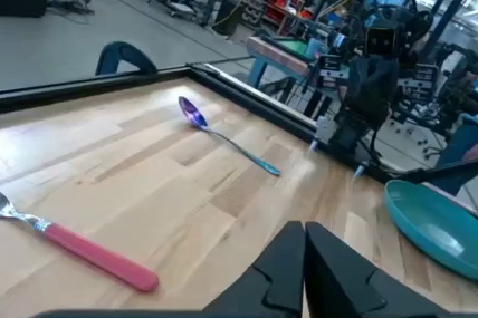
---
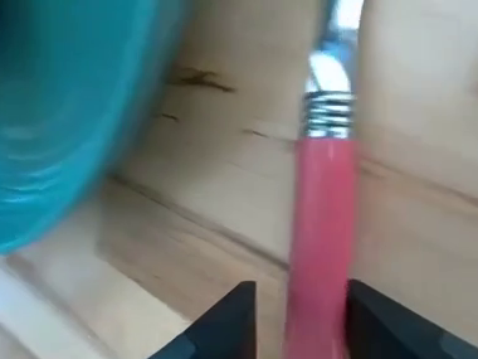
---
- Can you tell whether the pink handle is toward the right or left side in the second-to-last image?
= left
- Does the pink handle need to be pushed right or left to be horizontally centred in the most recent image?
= left
